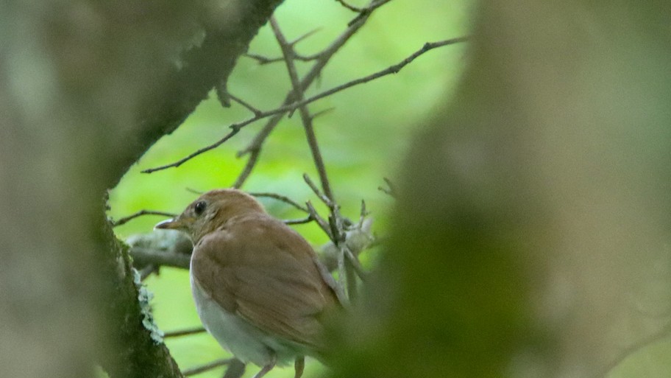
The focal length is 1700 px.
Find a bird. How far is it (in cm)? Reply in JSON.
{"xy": [256, 283], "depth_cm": 85.8}
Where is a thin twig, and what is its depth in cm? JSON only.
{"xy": [303, 110], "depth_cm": 75.5}
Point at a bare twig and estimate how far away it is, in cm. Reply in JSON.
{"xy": [300, 103], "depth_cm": 71.8}
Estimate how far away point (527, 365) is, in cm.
42.1
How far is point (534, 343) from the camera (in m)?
0.420
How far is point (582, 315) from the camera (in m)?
0.415
